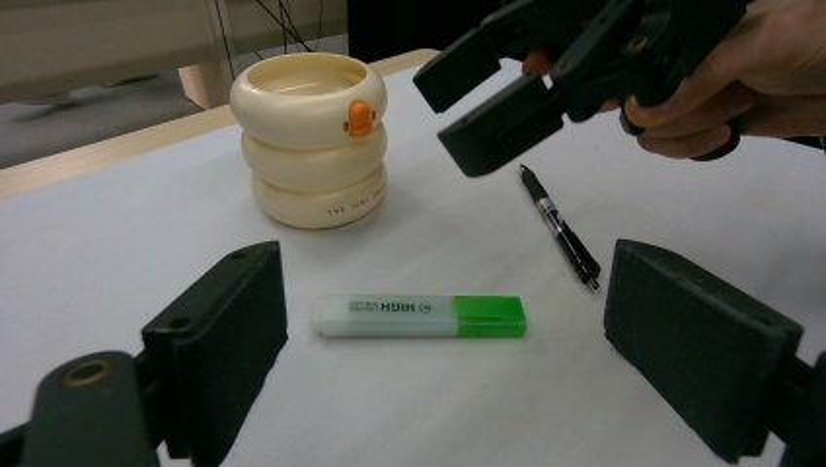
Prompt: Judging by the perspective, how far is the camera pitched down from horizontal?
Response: 40 degrees.

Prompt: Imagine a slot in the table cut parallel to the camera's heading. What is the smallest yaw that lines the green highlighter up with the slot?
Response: 88 degrees.

